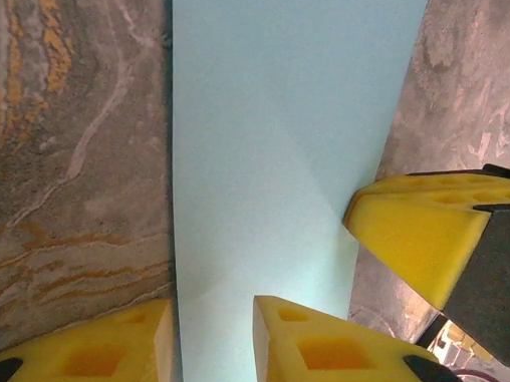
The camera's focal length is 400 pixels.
What is the forward (approach-axis) distance from the jaw tips to the paper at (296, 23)? Answer in a sentence. The remaining forward travel before the fingers are even with the paper is 26 millimeters.
What is the two-direction offset between the gripper axis and the paper? Answer in a sentence. Aligning the claw with the paper in the tool frame takes 19 millimeters to the right and 63 millimeters up.
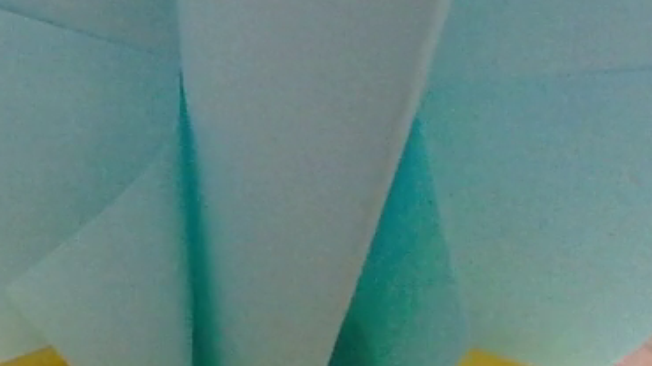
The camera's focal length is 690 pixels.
What is the two-direction offset between the gripper axis and the light-blue paper sheet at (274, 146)? Answer in a sentence. Aligning the claw with the light-blue paper sheet in the tool frame takes 2 millimeters to the right and 41 millimeters up.
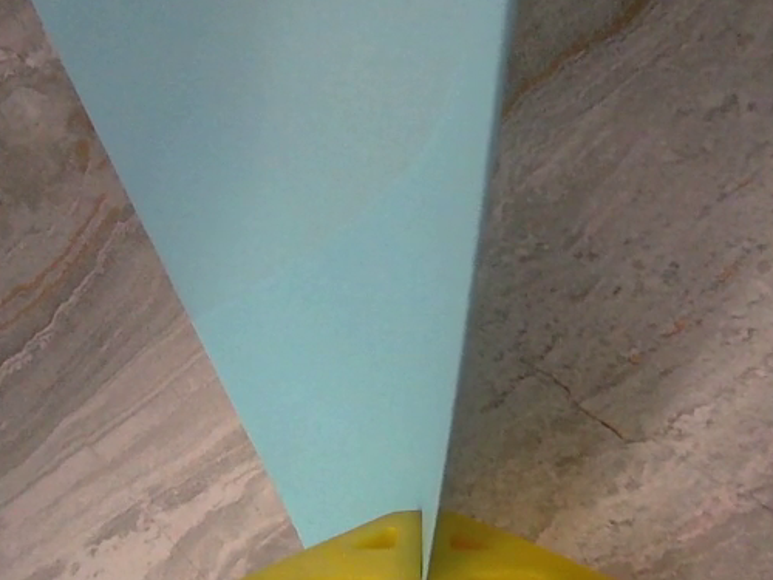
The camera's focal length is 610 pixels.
What is the two-direction offset between the gripper axis and the creased light-blue paper plane? Answer in a sentence. Aligning the claw with the creased light-blue paper plane in the tool frame takes 22 millimeters to the left and 60 millimeters up.
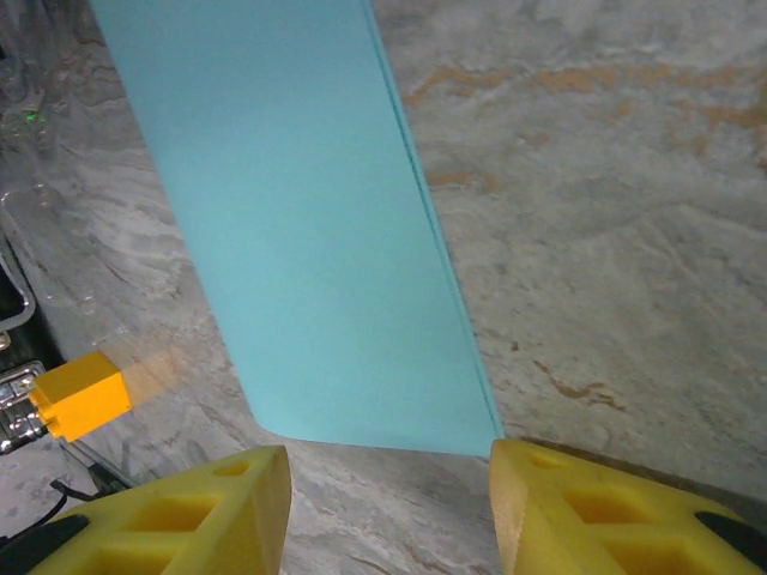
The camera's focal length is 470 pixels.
What is the two-direction offset between the gripper axis and the light-blue paper sheet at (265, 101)? Answer in a sentence. Aligning the claw with the light-blue paper sheet in the tool frame takes 28 millimeters to the left and 65 millimeters up.
